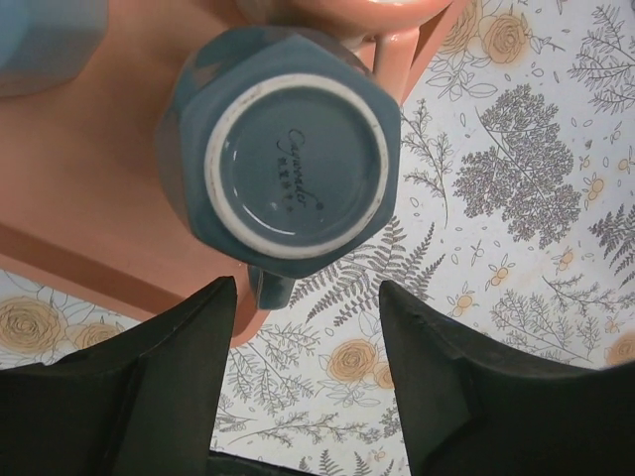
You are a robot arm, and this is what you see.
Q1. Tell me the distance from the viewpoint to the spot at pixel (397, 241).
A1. 26.6 cm

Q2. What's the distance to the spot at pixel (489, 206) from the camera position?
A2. 27.4 cm

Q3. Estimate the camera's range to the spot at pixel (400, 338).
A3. 11.3 cm

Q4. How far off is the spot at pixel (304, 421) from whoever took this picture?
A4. 30.9 cm

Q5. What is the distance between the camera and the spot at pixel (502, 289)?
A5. 30.7 cm

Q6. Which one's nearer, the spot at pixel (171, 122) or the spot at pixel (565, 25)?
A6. The spot at pixel (171, 122)

